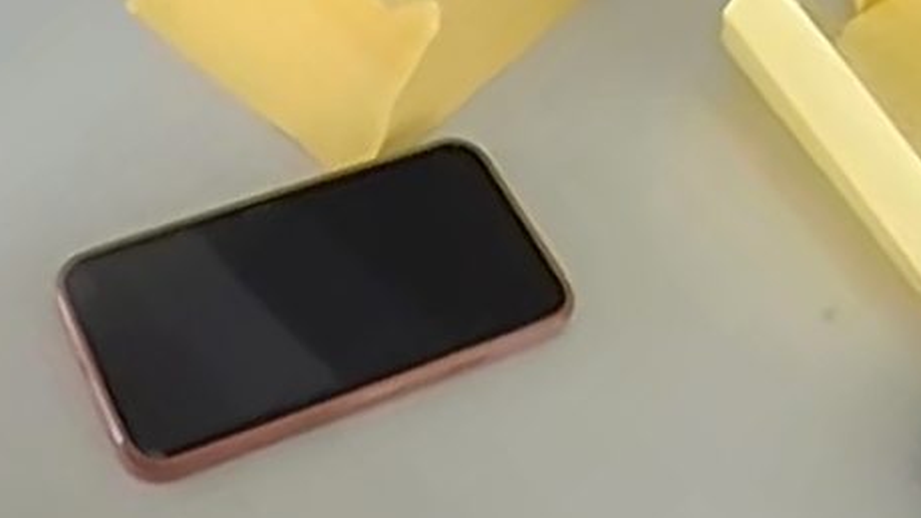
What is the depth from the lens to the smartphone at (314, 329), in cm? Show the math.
Edges: (91, 385), (526, 218)
True span across the line of sight ≈ 14.7 cm
Apparent span = √((526 - 91)² + (385 - 218)²) = 466 px
Focal length ≈ 1470 px
Distance = focal length · true span / apparent span = 1470 · 14.7 / 466 = 46.4 cm
